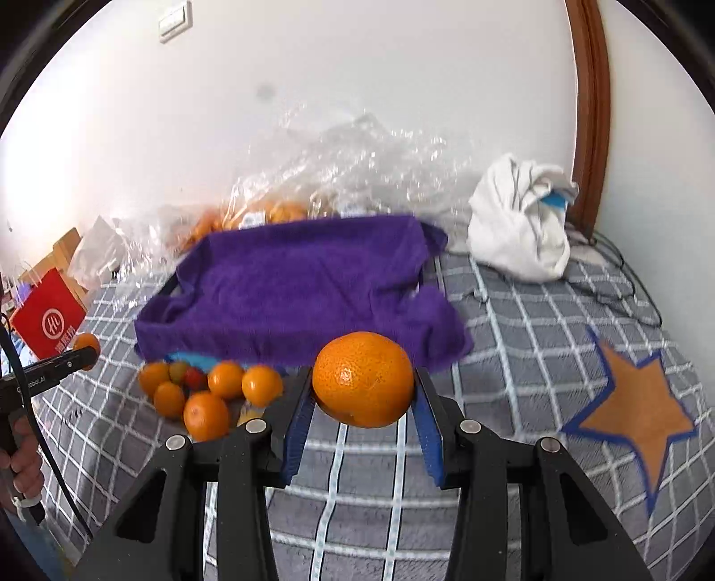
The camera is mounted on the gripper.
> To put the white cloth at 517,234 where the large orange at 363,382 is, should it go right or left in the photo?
left
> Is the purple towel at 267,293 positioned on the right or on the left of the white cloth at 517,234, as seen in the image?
left
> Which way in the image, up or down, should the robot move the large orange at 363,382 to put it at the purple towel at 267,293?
up
